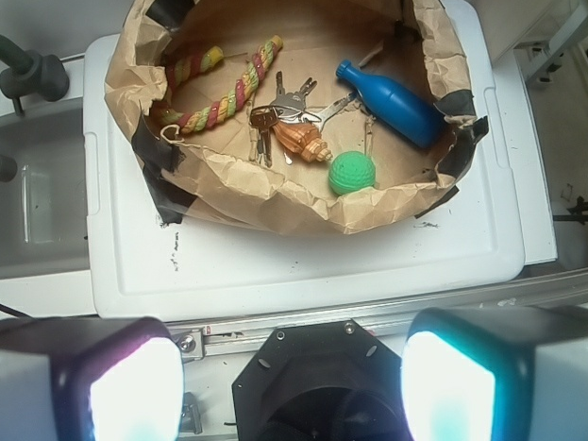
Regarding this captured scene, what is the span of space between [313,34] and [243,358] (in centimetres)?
31.4

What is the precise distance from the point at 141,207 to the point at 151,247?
0.040 m

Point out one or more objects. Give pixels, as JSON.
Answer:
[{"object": "metal rail", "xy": [230, 330]}, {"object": "black mount", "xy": [314, 382]}]

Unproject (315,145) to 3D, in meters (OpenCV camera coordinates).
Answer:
(0.019, -0.066, 0.276)

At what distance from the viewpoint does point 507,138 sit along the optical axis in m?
0.305

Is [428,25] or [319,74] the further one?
[319,74]

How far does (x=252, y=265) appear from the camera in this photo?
283 mm

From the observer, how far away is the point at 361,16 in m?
0.290

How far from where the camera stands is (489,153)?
0.988 ft

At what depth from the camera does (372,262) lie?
28.7 centimetres

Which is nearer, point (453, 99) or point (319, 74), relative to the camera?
point (453, 99)

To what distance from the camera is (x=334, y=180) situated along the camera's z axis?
0.918 feet

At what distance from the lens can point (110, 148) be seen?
0.960ft

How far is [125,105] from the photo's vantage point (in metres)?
0.190

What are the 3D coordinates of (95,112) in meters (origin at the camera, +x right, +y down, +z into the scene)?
(-0.198, -0.109, 0.296)

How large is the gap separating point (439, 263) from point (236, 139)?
0.222 meters

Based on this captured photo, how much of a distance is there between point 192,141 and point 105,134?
91 millimetres
